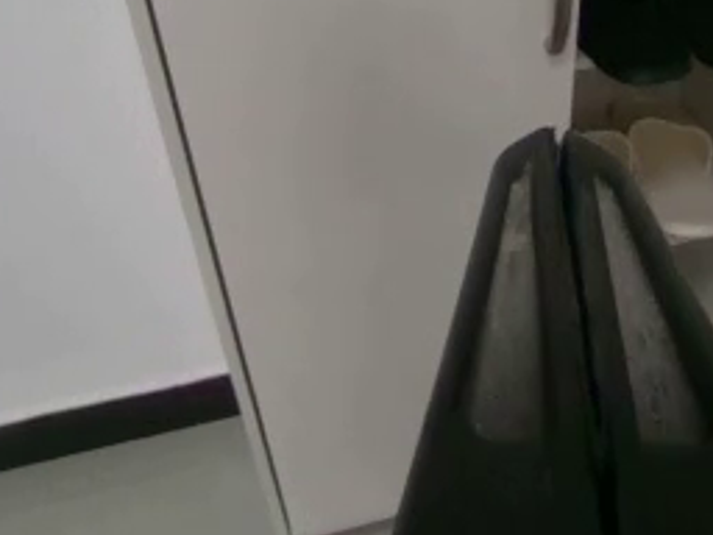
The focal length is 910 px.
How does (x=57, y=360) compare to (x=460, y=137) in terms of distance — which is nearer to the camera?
(x=460, y=137)

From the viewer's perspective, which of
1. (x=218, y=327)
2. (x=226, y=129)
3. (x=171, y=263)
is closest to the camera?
(x=226, y=129)

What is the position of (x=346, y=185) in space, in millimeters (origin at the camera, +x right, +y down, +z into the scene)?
(-5, -49, 540)

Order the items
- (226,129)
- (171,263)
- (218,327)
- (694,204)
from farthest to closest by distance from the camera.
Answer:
1. (171,263)
2. (694,204)
3. (218,327)
4. (226,129)

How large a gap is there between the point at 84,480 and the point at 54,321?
20.0 cm

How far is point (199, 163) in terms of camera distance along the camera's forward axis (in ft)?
1.660

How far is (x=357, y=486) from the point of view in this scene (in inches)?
29.75

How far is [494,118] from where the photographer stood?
53.1 cm

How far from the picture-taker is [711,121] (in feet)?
2.643

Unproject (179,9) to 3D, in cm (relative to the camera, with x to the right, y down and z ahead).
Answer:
(-8.3, -12.4, 44.2)

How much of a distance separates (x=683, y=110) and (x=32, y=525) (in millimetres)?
778

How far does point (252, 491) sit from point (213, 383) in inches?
4.77

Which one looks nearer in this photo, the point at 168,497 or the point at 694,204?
the point at 694,204

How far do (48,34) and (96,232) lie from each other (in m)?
0.200

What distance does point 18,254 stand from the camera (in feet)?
2.824

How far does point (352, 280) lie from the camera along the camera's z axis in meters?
0.595

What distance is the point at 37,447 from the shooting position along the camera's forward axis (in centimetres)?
102.3

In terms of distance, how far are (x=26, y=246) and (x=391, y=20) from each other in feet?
1.650

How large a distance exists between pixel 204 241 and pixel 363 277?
10.9 centimetres

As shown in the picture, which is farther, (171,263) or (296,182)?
(171,263)

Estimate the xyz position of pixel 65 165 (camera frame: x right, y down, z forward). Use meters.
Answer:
(-0.243, -0.088, 0.805)

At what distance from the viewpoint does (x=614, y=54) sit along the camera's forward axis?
57.7cm

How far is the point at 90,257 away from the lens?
87.8 cm
